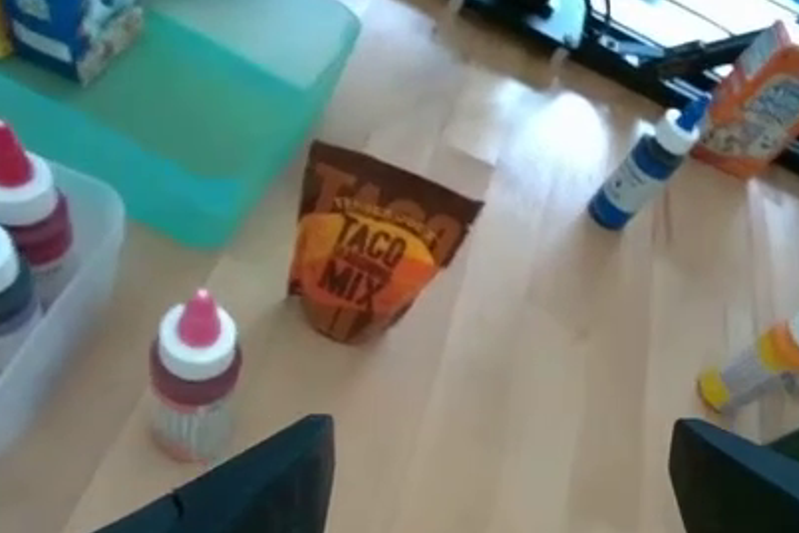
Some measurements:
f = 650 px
From the camera's view, does the taco mix packet sit to the right or to the left of the green tray at pixel (189, 124)?
=> right
The taco mix packet remains still. In the picture, must the green tray at pixel (189, 124) travel down or up to get to it?
=> down
Please say whether the taco mix packet is too wide for gripper fingers that open to 0.05 m.
=> yep
